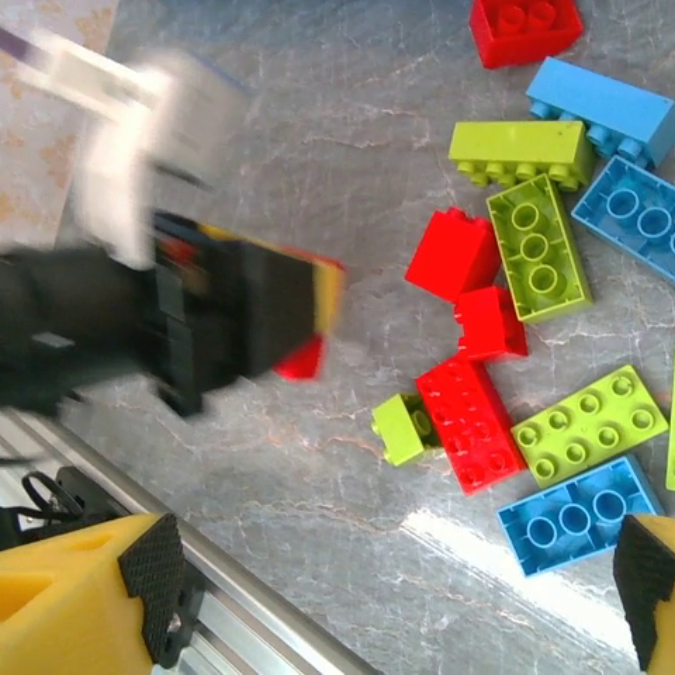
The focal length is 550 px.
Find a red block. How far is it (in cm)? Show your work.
Position in the image: (516, 31)
Endpoints: (473, 34), (581, 34)
Apparent size = 581 − 473 = 108 px
Real size ≈ 5.4 cm
Distance from the camera = focal length × real size ÷ apparent size = 550 × 5.4 ÷ 108 = 27.5 cm
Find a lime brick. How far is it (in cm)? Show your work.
Position in the image: (506, 153)
Endpoints: (449, 156), (594, 156)
Apparent size = 594 − 449 = 145 px
Real size ≈ 6.8 cm
Distance from the camera = focal length × real size ÷ apparent size = 550 × 6.8 ÷ 145 = 25.8 cm
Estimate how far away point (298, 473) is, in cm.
34.4
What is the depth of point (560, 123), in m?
0.245
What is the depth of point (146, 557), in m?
0.082
